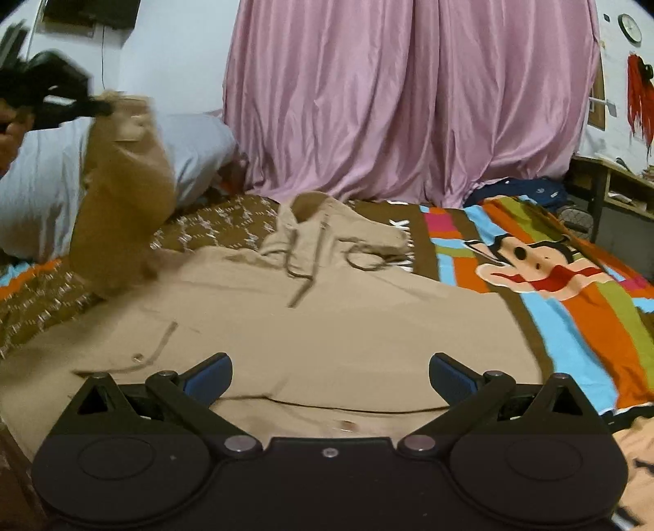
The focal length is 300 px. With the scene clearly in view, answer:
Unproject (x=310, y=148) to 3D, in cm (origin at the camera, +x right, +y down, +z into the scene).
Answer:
(-7.6, -47.7, 101.7)

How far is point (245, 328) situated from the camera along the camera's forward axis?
0.363m

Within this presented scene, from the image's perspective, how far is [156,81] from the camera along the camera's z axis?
3.873 ft

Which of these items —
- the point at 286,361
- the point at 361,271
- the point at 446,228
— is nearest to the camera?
the point at 286,361

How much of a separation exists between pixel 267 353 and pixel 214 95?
4.586 feet

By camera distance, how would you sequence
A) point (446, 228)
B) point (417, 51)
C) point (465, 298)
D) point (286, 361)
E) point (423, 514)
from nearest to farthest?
point (423, 514) → point (286, 361) → point (465, 298) → point (446, 228) → point (417, 51)

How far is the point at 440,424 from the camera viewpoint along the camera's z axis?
0.062 meters

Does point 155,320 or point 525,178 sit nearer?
point 155,320

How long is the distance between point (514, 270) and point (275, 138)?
993 mm

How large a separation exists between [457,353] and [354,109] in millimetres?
922

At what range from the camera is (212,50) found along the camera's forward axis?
1.088 meters

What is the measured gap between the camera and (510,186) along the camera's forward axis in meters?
1.062

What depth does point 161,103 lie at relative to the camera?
1232 millimetres

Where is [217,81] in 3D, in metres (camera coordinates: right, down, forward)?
(-0.546, -0.963, 1.161)

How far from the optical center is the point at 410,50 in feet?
2.960

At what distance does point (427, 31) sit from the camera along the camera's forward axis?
84.7 cm

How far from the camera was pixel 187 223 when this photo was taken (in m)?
0.785

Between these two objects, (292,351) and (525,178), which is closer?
(292,351)

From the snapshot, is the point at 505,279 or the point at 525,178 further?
the point at 525,178

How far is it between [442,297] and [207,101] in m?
1.415

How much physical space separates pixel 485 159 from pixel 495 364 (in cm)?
110.4

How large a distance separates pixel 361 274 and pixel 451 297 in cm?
14.8

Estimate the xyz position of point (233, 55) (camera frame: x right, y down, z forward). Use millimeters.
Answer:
(-436, -1004, 1028)
